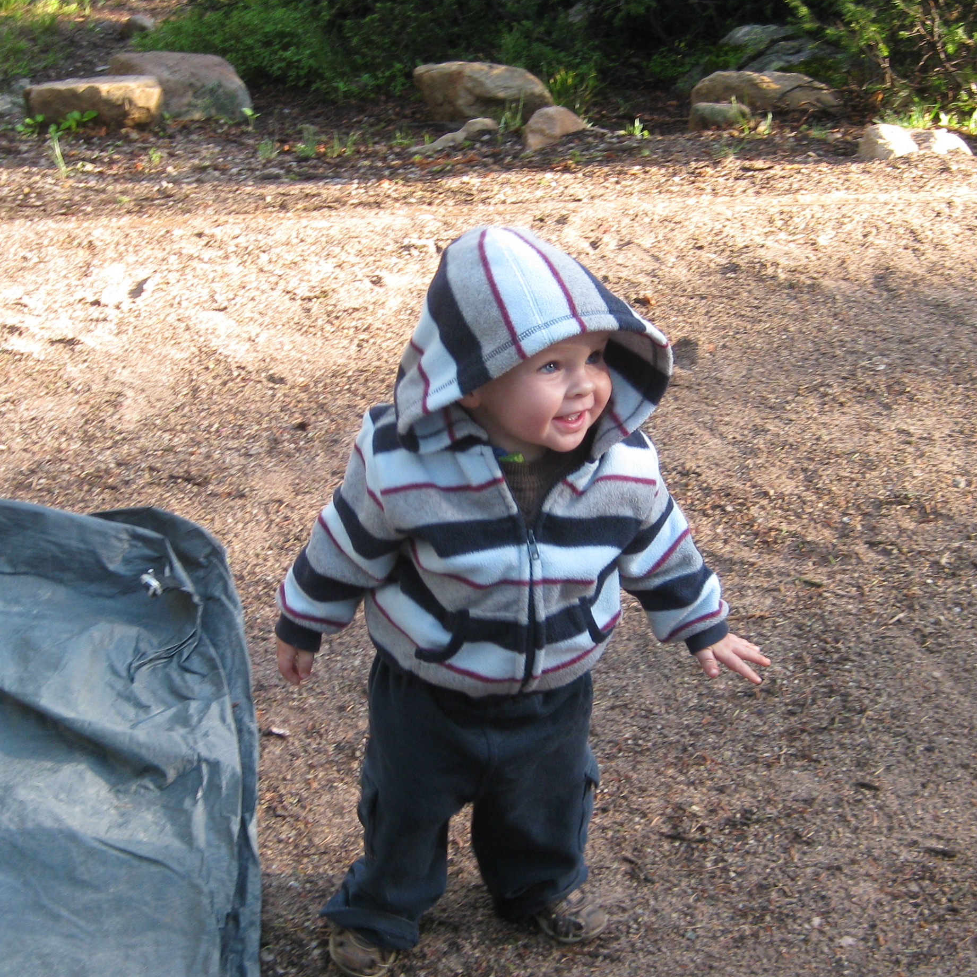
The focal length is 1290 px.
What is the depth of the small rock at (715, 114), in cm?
631.2
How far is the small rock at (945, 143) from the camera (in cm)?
575.8
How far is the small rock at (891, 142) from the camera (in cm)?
564.5
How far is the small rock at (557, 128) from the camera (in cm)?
638.3
